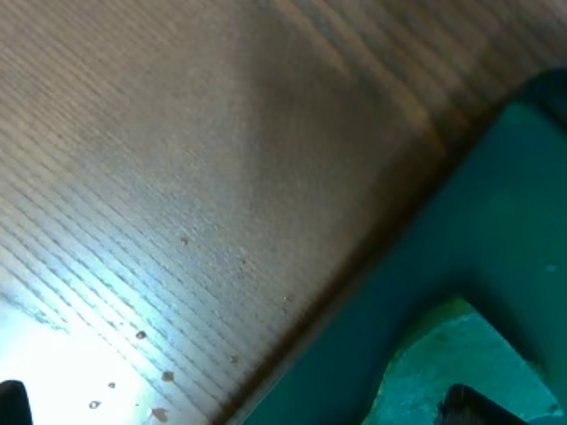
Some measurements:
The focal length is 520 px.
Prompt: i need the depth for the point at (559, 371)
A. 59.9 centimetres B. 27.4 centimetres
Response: B

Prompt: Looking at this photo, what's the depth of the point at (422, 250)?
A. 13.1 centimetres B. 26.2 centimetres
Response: B

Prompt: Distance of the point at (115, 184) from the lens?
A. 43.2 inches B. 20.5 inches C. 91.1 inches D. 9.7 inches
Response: D

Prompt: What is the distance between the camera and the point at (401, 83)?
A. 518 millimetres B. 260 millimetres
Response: B

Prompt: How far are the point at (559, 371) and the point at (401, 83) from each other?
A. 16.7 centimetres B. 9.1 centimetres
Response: A

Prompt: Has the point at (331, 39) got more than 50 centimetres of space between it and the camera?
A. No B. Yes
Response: A

